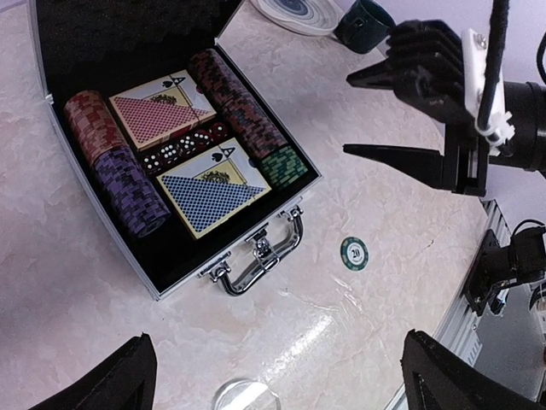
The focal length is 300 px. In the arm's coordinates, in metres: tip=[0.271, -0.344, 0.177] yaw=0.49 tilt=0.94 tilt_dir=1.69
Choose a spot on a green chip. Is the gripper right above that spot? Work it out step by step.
Green chip: at (355, 256)
Going straight down, the gripper lands at: (189, 337)
Error right in the image ≈ 0.183 m
Error up in the image ≈ 0.086 m
Image right, in the arm's axes = (cos(yaw), sin(yaw)) = (cos(0.49), sin(0.49)) = (0.882, 0.471)
Image up, in the arm's axes = (-sin(yaw), cos(yaw)) = (-0.471, 0.882)
Move = error right · image right + error up · image up = 0.183 · (0.882, 0.471) + 0.086 · (-0.471, 0.882) = (0.121, 0.162) m
Target = tip + move = (0.271, -0.344) + (0.121, 0.162) = (0.392, -0.182) m
Length of the move = √(0.121² + 0.162²) = 0.202 m
Lined up (within 0.02 m)? 0.202 ≥ 0.02, so no
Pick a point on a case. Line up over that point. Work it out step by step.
Case: at (105, 46)
Going straight down, the gripper lands at: (189, 337)
Error right in the image ≈ -0.120 m
Error up in the image ≈ 0.230 m
Image right, in the arm's axes = (cos(yaw), sin(yaw)) = (cos(0.49), sin(0.49)) = (0.882, 0.471)
Image up, in the arm's axes = (-sin(yaw), cos(yaw)) = (-0.471, 0.882)
Move = error right · image right + error up · image up = -0.120 · (0.882, 0.471) + 0.230 · (-0.471, 0.882) = (-0.214, 0.146) m
Target = tip + move = (0.271, -0.344) + (-0.214, 0.146) = (0.057, -0.198) m
Length of the move = √((-0.214)² + 0.146²) = 0.259 m
Lined up to begin with (within 0.02 m)? 0.259 ≥ 0.02, so no
